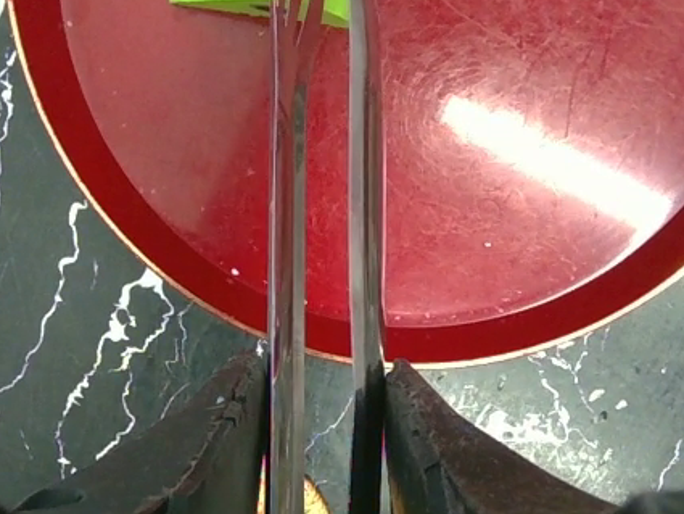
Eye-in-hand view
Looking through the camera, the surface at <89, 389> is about 31 centimetres away.
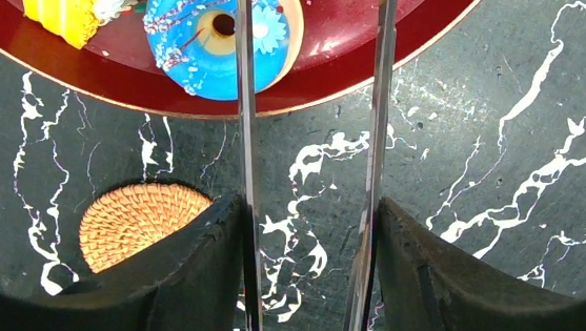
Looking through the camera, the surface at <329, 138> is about 25 centimetres away.
